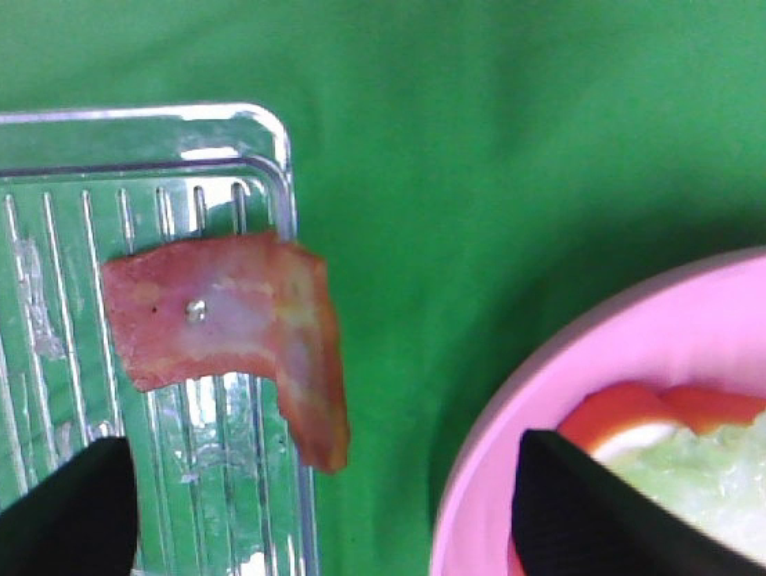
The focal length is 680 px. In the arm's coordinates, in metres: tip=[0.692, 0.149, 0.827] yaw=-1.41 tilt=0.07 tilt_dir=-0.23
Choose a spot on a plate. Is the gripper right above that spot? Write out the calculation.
Plate: at (692, 324)
Going straight down, the gripper lands at: (319, 446)
Error right in the picture ≈ 0.111 m
Error up in the picture ≈ 0.003 m
Picture right, in the arm's axes = (cos(yaw), sin(yaw)) = (cos(-1.41), sin(-1.41)) = (0.160, -0.987)
Picture up, in the arm's axes = (-sin(yaw), cos(yaw)) = (0.987, 0.160)
Move = error right · picture right + error up · picture up = 0.111 · (0.160, -0.987) + 0.003 · (0.987, 0.160) = (0.021, -0.109) m
Goal = tip + move = (0.692, 0.149) + (0.021, -0.109) = (0.713, 0.040) m
Length of the move = √(0.021² + (-0.109)²) = 0.111 m
Lined up (within 0.02 m)? 0.111 ≥ 0.02, so no
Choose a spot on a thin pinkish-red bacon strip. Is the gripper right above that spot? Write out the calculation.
Thin pinkish-red bacon strip: at (234, 303)
Going straight down, the gripper lands at: (319, 446)
Error right in the picture ≈ -0.023 m
Error up in the picture ≈ 0.005 m
Picture right, in the arm's axes = (cos(yaw), sin(yaw)) = (cos(-1.41), sin(-1.41)) = (0.160, -0.987)
Picture up, in the arm's axes = (-sin(yaw), cos(yaw)) = (0.987, 0.160)
Move = error right · picture right + error up · picture up = -0.023 · (0.160, -0.987) + 0.005 · (0.987, 0.160) = (0.001, 0.024) m
Goal = tip + move = (0.692, 0.149) + (0.001, 0.024) = (0.693, 0.173) m
Length of the move = √(0.001² + 0.024²) = 0.024 m
Lined up (within 0.02 m)? 0.024 ≥ 0.02, so no
